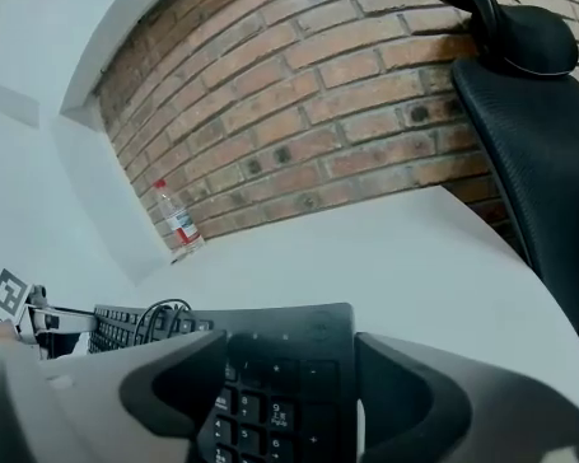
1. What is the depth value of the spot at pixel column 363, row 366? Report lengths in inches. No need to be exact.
The camera is 3 in from the spot at pixel column 363, row 366.
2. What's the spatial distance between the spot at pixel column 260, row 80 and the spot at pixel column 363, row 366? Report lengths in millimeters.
It's about 474 mm.
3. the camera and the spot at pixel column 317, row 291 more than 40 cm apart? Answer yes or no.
No
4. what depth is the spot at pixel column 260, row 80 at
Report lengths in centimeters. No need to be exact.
34 cm or so.
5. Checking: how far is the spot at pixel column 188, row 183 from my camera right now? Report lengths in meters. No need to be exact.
That's 0.52 m.
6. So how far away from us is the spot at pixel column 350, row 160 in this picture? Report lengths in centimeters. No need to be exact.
About 37 cm from the camera.
